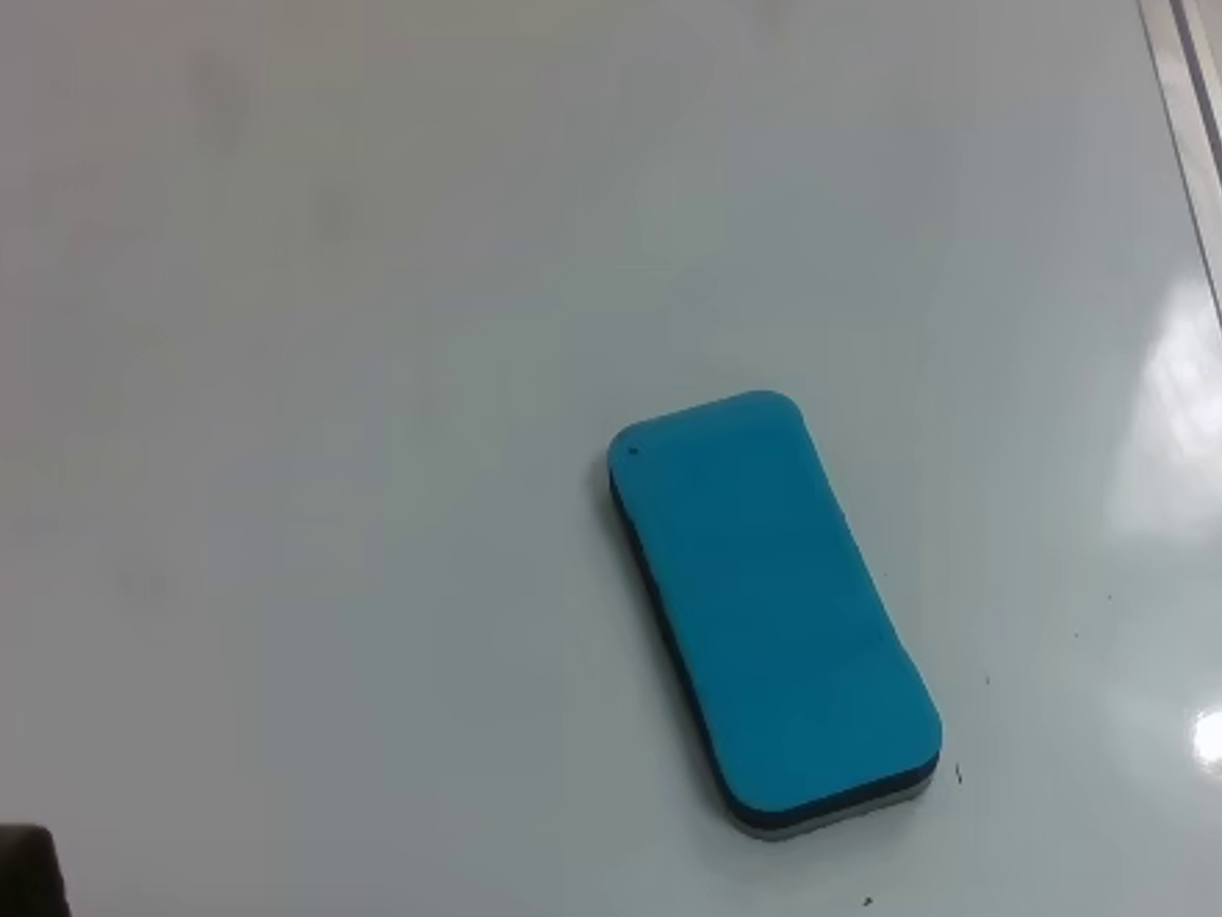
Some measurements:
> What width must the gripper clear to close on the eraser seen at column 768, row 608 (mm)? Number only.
50
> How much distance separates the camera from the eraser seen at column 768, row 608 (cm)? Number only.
38.6
